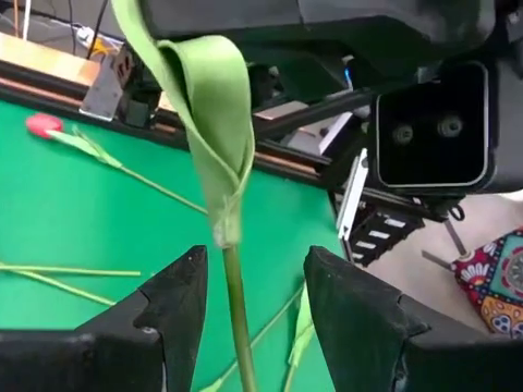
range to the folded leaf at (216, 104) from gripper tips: 0.05 m
